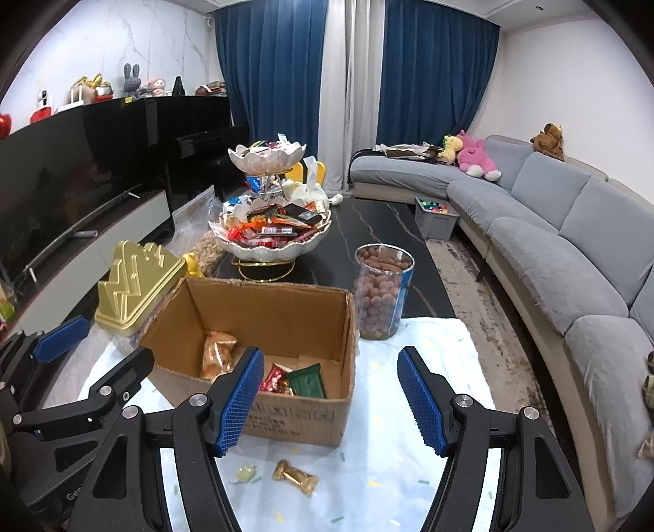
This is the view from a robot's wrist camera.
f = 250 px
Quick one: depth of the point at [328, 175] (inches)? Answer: approximately 95.3 inches
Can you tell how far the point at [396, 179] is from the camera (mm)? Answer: approximately 1712 millimeters
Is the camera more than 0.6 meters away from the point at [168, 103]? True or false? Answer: true
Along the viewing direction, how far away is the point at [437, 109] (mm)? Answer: approximately 1983 millimeters
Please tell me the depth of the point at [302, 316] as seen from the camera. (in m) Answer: approximately 0.333 meters
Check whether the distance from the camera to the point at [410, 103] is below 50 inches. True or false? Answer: false
